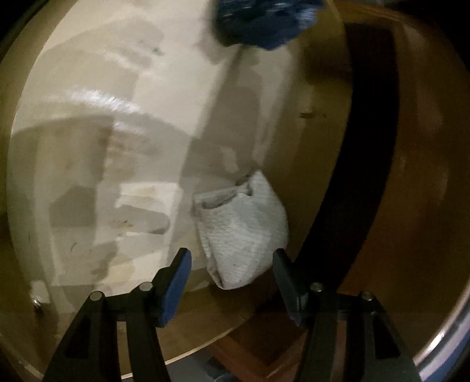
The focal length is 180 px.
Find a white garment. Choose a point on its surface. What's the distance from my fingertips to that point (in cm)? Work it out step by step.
Where the fingertips would meet: at (233, 252), depth ≈ 12.9 cm
White garment: at (242, 222), depth ≈ 15.4 cm
Ahead = object depth - fingertip depth = 15.4 - 12.9 = 2.5 cm
Right of the fingertips ≈ 0.7 cm
Down from the fingertips ≈ -2.0 cm
Distance = √(ahead² + right² + down²) = √(2.5² + 0.7² + (-2.0)²) = 3.3 cm
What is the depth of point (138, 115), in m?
0.094
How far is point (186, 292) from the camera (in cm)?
19.5
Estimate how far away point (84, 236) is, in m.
0.095
